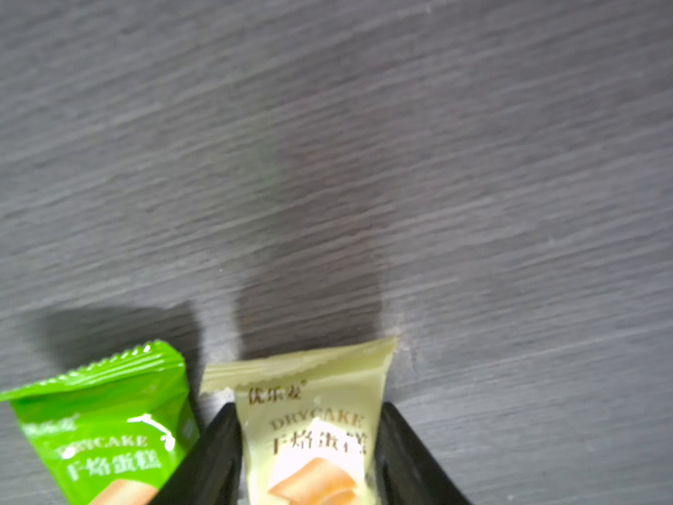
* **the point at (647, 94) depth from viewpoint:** 8cm
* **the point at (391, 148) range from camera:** 8cm
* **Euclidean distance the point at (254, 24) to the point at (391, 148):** 4cm
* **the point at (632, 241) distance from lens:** 9cm
